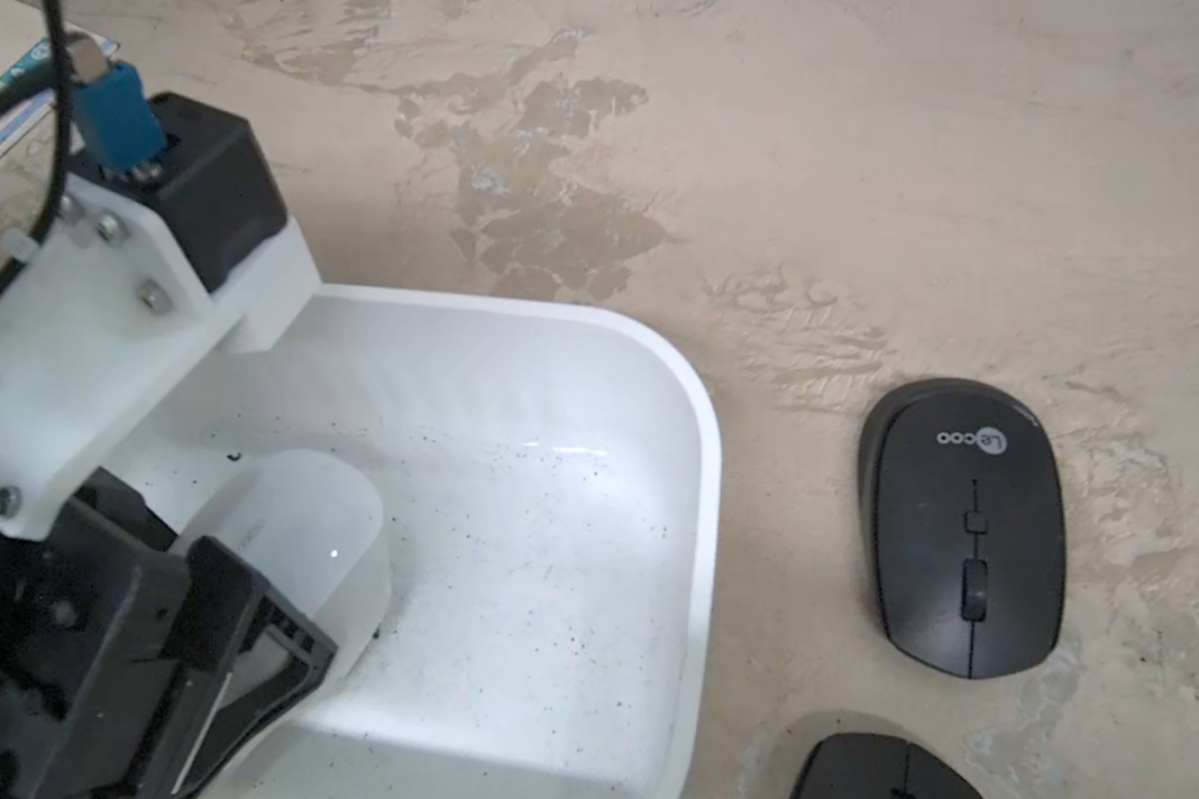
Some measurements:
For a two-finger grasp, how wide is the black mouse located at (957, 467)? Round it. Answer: 6 cm
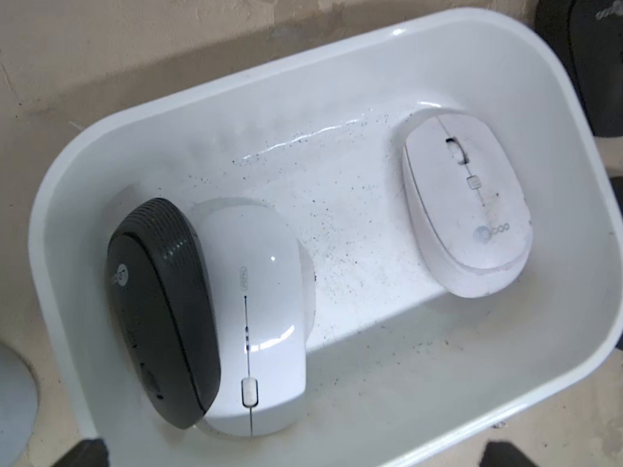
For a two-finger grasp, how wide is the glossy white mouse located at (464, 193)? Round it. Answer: 6 cm
